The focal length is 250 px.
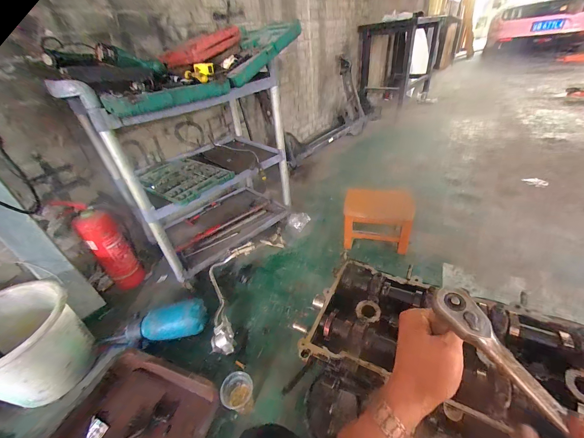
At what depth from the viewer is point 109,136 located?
2.509 ft

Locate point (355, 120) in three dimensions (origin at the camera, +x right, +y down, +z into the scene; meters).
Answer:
(0.626, -0.966, 2.467)

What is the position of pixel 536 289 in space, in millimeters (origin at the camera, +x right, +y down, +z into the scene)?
(986, 286, 1015)

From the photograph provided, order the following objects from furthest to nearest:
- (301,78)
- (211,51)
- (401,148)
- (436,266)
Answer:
1. (401,148)
2. (301,78)
3. (436,266)
4. (211,51)

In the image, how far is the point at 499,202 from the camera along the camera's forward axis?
148.2 centimetres

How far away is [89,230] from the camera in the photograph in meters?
0.961

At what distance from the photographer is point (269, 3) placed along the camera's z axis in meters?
1.629

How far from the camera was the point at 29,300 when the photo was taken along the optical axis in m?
0.796

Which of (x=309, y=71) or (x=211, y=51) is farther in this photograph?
(x=309, y=71)

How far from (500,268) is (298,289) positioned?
88.3 centimetres

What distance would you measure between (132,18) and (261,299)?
1382mm

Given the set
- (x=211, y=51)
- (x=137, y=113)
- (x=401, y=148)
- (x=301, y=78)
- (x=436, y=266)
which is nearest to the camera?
(x=137, y=113)

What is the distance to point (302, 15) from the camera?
1882 millimetres

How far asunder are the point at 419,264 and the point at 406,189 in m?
0.716

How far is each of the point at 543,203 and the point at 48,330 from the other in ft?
7.148

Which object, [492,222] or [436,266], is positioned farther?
[492,222]

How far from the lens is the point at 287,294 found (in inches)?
43.65

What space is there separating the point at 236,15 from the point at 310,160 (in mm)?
1030

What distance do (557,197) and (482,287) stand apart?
2.774 ft

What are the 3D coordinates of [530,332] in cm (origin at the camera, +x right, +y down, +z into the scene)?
(32.4, 15.5, 34.2)

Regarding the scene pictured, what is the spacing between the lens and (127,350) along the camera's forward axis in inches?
33.64

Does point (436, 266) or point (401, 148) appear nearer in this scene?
point (436, 266)

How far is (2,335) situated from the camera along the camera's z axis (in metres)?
0.793
